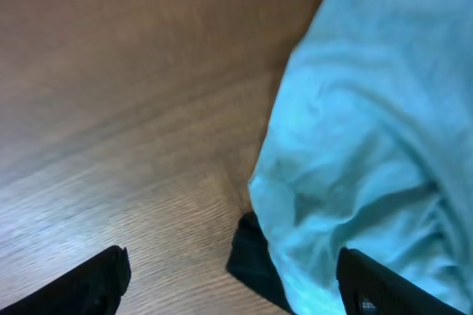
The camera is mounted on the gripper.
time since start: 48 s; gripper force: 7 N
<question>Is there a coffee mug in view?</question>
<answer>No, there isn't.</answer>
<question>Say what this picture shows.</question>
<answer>A crumpled light blue cloth lies on a brown wooden surface, with a black piece of material poking out from under its edge.</answer>
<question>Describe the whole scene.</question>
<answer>A brown wooden surface with soft light reflecting off it fills the left side, and a wrinkled light blue cloth covers much of the right. Something black sticks out from beneath the cloth. Two dark, blurry gripper tips show at the bottom edge.</answer>
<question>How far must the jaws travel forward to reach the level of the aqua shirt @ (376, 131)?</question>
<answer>10.0 cm</answer>
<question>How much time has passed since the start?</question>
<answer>48 s</answer>
